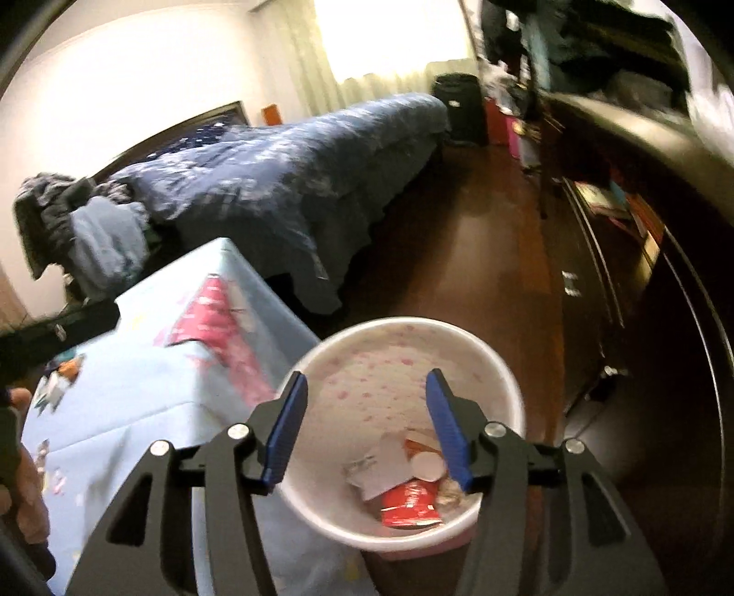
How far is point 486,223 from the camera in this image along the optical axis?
1177mm

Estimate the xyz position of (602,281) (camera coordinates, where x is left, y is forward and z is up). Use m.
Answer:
(-0.393, 0.352, 0.039)

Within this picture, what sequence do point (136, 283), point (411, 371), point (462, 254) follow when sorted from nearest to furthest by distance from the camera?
point (411, 371) → point (136, 283) → point (462, 254)

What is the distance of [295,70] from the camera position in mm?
2415

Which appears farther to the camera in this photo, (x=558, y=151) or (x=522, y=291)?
(x=522, y=291)

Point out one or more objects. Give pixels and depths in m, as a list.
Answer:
- cup (408,499): 0.304 m
- white waste bin (495,361): 0.221 m

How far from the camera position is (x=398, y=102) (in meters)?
0.996

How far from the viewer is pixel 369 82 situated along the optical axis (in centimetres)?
233.3

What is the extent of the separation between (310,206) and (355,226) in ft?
0.858

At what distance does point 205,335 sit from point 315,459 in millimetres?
175

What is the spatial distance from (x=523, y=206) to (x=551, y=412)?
1.107 m

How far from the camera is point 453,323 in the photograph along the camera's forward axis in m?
0.806

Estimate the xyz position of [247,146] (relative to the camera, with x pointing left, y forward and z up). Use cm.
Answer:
(46.8, 89.7, 61.3)

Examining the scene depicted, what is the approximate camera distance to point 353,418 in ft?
1.140

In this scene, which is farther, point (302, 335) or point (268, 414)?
point (302, 335)

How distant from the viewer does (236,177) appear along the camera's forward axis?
0.557 m

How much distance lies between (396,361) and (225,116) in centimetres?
292.0

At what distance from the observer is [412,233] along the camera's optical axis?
123.1 cm
